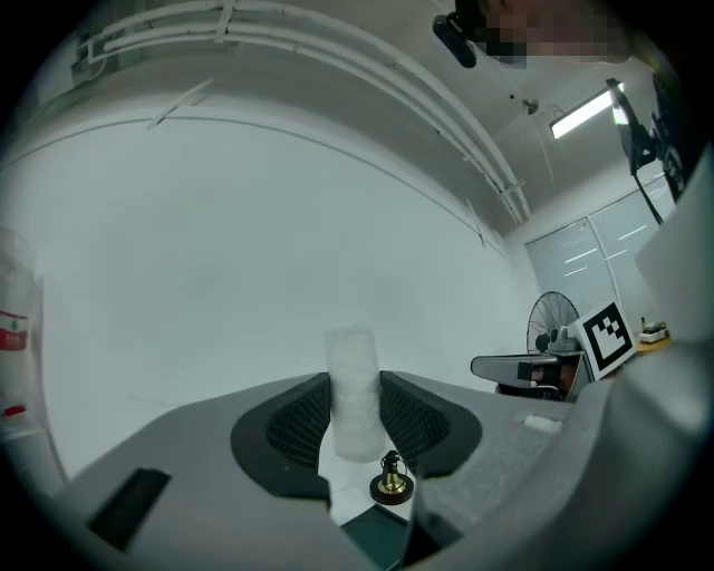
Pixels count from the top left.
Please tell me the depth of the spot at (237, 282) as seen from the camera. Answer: Approx. 0.391 meters.
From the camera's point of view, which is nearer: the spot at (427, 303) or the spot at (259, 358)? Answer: The spot at (259, 358).
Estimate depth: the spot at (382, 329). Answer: Approx. 0.566 meters.
